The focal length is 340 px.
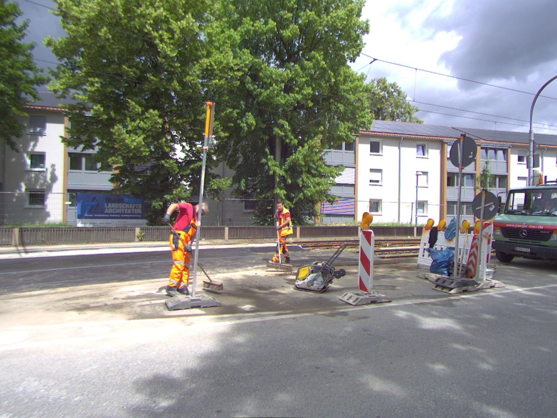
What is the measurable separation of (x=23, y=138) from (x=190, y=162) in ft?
45.5

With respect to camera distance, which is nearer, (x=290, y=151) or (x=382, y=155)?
(x=290, y=151)

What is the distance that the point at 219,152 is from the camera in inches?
876

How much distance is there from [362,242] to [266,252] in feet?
17.6

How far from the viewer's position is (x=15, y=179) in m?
24.2

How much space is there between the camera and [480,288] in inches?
269

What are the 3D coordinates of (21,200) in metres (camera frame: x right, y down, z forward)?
(-18.62, -0.63, 24.30)

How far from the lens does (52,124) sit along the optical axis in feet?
81.3

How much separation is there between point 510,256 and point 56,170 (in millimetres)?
27810

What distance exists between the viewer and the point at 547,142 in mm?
36152

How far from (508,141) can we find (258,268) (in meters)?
35.8

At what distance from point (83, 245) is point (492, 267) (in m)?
12.7

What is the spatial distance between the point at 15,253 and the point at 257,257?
22.6 feet

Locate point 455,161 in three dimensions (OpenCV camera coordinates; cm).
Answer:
(358, -93, 707)

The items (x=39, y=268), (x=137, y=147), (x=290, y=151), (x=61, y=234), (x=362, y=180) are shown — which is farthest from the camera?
(x=362, y=180)

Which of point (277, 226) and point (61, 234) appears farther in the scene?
point (61, 234)

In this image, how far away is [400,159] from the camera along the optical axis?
31.8 metres

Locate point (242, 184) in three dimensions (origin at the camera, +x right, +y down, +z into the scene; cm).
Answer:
(-220, -139, 2052)

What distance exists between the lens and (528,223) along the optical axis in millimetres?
9783

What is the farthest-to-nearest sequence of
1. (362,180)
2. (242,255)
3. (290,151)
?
(362,180) → (290,151) → (242,255)

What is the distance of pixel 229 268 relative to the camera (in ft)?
26.9

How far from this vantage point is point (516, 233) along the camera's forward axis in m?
9.69

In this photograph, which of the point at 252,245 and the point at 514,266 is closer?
the point at 514,266
